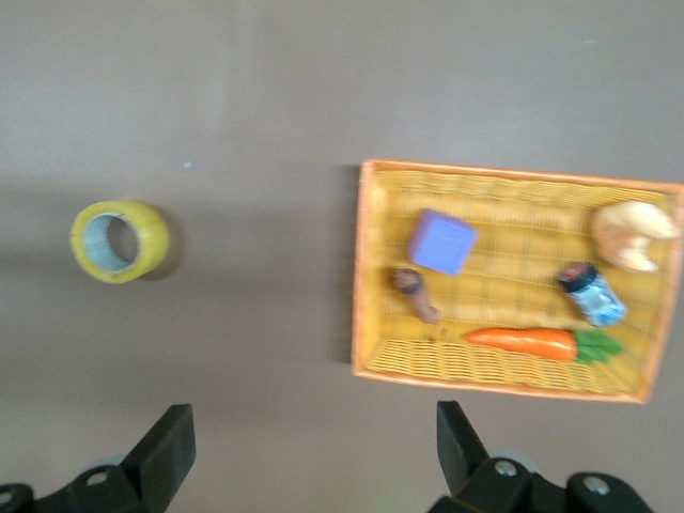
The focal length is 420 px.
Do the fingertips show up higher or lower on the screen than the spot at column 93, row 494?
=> higher
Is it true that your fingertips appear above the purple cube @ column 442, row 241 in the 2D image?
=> no
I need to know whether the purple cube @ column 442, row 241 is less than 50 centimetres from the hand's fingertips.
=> yes
